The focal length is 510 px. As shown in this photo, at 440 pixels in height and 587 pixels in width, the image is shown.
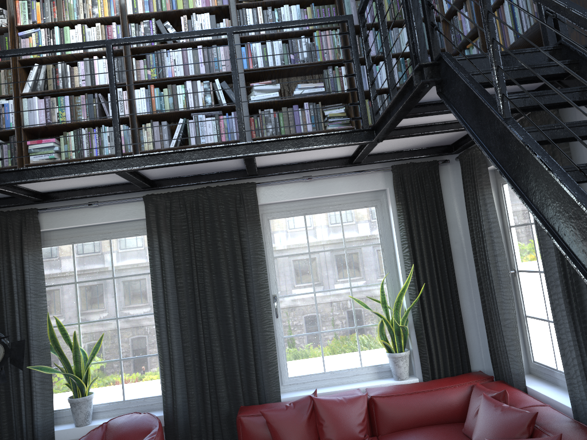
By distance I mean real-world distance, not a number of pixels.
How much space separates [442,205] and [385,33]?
1.82 meters

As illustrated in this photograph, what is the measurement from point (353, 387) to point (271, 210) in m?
1.62

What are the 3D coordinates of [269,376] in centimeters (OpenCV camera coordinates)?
(-19, 141, 404)

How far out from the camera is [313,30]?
13.9ft

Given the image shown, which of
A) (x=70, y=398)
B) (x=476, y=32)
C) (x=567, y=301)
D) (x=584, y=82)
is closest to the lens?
(x=584, y=82)

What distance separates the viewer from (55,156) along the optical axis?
405 centimetres

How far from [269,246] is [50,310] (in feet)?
6.31

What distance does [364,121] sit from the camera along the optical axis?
3.49 meters

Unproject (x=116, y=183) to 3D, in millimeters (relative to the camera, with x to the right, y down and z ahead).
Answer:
(-1466, -133, 4211)

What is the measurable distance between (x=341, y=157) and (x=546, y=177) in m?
2.79

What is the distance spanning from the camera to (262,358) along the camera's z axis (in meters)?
4.05

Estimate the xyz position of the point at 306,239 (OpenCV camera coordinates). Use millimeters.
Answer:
(118, 350, 4434)

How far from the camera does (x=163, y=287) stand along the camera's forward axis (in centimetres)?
412

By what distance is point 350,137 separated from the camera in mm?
3479

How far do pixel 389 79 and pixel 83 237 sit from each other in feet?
9.60

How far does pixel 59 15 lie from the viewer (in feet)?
13.8

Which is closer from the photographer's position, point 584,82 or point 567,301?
point 584,82

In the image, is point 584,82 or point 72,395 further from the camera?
point 72,395

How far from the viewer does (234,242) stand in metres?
4.15

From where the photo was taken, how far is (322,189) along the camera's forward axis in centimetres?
436

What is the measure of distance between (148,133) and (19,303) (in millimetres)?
1691

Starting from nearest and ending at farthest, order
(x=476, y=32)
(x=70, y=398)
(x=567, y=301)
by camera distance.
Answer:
(x=567, y=301) → (x=476, y=32) → (x=70, y=398)
